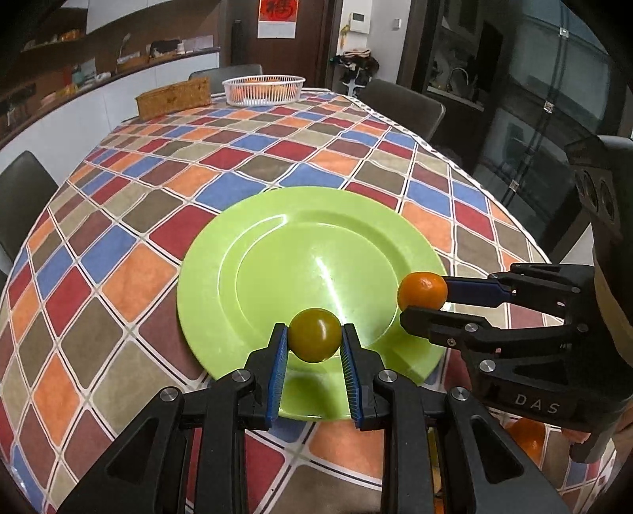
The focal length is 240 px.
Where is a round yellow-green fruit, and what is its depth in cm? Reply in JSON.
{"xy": [315, 335], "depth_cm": 10.7}
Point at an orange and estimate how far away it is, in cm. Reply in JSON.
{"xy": [422, 290], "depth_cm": 13.5}
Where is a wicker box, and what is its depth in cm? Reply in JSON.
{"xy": [174, 97], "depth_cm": 52.7}
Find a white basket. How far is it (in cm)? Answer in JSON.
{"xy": [263, 90], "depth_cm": 54.3}
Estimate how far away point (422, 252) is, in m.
0.208
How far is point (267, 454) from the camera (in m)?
0.113
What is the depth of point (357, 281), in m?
0.197
